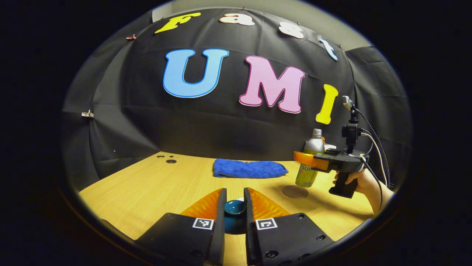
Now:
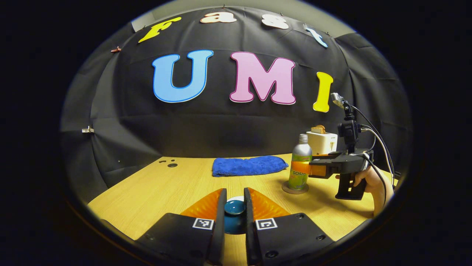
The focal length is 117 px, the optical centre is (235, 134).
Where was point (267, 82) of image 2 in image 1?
[277, 89]
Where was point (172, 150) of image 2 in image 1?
[171, 146]
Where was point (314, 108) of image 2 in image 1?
[316, 119]
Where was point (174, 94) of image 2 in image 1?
[184, 89]
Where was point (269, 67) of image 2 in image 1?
[280, 74]
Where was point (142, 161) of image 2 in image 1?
[138, 154]
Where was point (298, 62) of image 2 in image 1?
[307, 73]
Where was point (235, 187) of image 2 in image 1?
[236, 189]
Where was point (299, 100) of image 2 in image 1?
[304, 110]
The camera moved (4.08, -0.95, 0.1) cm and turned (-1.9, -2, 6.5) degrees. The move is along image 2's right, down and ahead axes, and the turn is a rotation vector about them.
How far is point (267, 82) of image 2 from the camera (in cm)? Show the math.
In image 1: (277, 89)
Lens distortion: too large to triangulate
Depth by eye ≈ 53.3 cm
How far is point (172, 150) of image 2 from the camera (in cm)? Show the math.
In image 1: (171, 146)
Lens distortion: too large to triangulate
Depth by eye ≈ 59.1 cm
